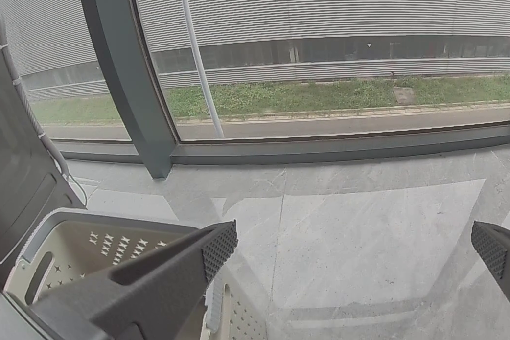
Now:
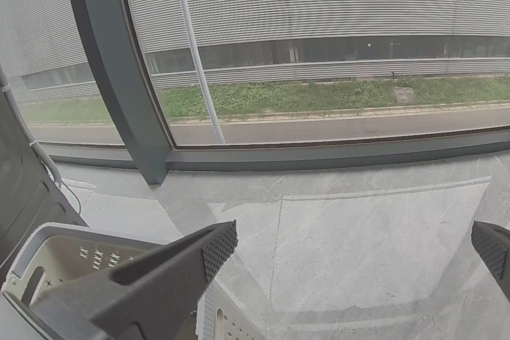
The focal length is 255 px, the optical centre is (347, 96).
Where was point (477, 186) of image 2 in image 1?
[475, 180]
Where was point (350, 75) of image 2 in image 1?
[350, 71]
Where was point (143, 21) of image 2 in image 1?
[146, 21]
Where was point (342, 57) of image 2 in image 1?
[342, 54]
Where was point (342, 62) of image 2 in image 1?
[342, 59]
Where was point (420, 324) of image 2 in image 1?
[417, 310]
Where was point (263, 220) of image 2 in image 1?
[265, 211]
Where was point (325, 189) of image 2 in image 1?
[325, 181]
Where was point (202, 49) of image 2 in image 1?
[203, 49]
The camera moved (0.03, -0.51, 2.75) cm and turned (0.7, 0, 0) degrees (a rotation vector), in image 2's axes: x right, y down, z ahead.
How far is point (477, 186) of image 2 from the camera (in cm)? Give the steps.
In image 1: (475, 180)
Lens distortion: too large to triangulate
Depth by eye ≈ 79.1 cm
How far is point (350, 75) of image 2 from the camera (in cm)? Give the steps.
In image 1: (350, 71)
Lens distortion: small
With the camera's turn undone = (350, 71) rotated by (-0.7, 0, 0) degrees = (350, 74)
Disparity in y = 74 - 75 = -1 px, too small to triangulate
Depth by eye ≈ 82.2 cm
